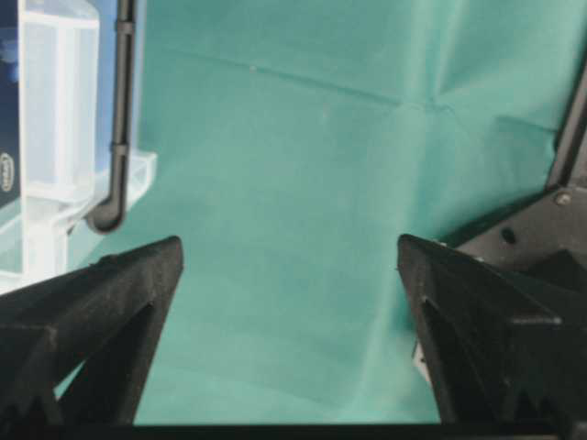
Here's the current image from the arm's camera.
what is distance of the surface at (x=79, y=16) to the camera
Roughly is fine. Approximately 221 millimetres.
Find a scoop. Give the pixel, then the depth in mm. Not in view.
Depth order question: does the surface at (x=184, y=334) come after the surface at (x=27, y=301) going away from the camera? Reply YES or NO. YES.
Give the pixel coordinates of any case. (x=55, y=138)
